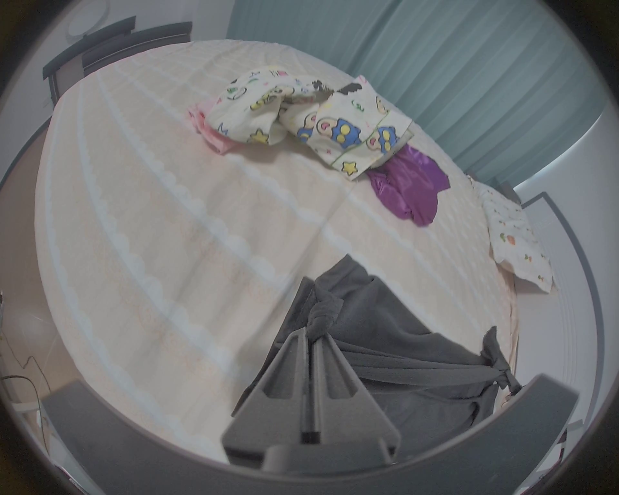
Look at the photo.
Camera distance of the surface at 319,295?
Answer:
13.9 cm
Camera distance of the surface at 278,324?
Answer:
13.1 cm
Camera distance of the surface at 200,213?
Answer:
14.1 cm
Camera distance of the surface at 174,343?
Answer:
9.6 cm
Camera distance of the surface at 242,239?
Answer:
14.8 cm
